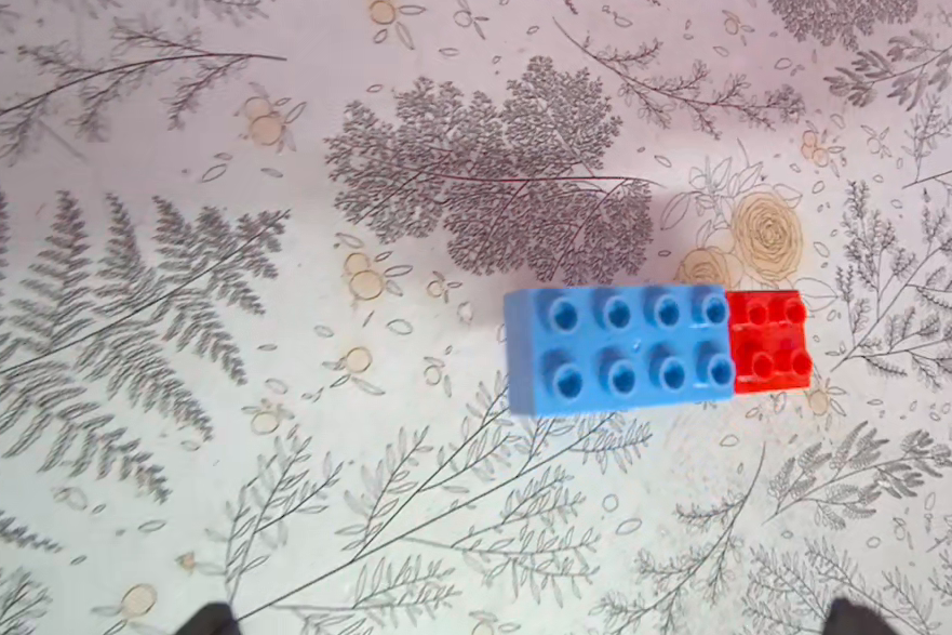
- the blue toy block camera depth (centimetres): 20.4
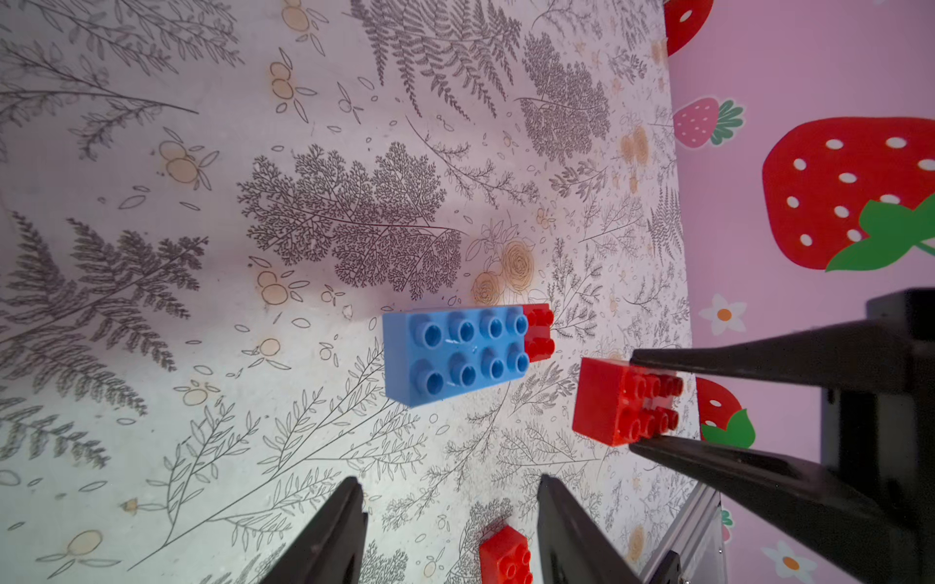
- the long blue brick at column 456, row 354 camera depth (centimetres): 12.9
